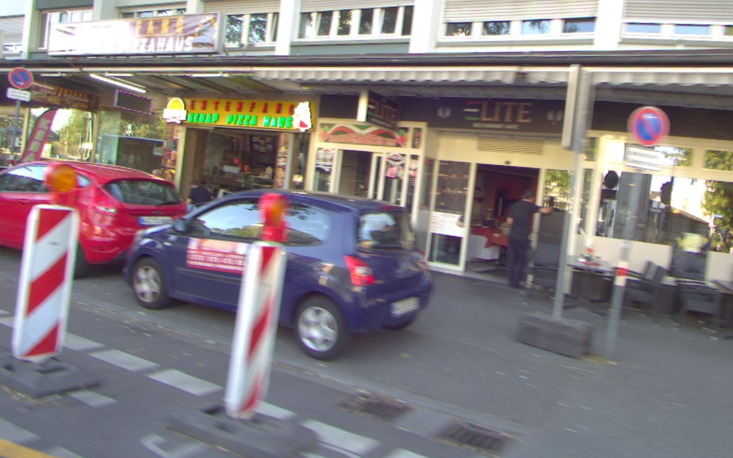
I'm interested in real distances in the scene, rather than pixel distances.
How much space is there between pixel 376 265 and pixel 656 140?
3332 mm

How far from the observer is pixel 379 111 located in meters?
10.6

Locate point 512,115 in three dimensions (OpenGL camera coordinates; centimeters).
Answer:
(275, 206, -1007)

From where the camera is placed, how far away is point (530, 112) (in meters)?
9.90

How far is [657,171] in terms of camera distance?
5682 millimetres

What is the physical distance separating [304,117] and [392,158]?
2499mm

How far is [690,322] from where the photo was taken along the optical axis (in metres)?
8.63

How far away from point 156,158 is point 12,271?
1089 centimetres

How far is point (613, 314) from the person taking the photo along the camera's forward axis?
27.9ft

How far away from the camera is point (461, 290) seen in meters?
9.25

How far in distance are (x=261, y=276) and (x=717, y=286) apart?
294 inches

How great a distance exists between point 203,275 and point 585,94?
179 inches

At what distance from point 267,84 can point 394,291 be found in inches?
323

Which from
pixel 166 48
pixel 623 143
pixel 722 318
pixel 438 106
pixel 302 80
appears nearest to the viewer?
pixel 722 318

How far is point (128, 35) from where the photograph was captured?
42.8 feet

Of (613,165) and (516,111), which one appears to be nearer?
(613,165)

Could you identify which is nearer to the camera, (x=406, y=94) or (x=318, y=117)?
(x=406, y=94)

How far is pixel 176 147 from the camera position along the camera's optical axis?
600 inches

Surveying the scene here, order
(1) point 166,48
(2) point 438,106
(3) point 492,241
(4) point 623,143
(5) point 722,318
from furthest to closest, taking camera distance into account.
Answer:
(3) point 492,241 > (1) point 166,48 > (2) point 438,106 > (4) point 623,143 > (5) point 722,318

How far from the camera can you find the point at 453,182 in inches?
452

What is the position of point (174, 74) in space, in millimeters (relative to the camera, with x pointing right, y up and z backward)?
(-4052, 3171, -12127)

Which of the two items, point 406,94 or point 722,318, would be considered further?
point 406,94

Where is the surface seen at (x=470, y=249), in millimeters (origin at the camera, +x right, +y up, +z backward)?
(2384, -449, -12409)
